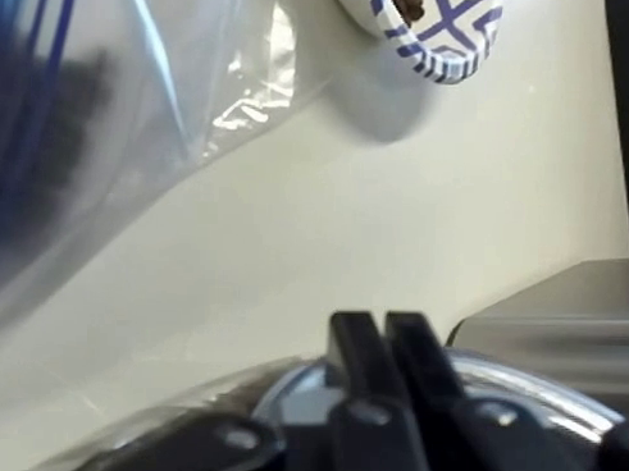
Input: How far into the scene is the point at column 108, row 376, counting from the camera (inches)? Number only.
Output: 11.2
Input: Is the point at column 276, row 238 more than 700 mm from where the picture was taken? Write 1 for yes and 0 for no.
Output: 0
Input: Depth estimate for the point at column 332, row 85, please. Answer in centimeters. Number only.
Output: 40.0
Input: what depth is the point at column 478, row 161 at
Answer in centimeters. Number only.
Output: 52.2
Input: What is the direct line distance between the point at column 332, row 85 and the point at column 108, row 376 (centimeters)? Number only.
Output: 17.3
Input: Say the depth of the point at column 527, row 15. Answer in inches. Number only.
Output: 23.4
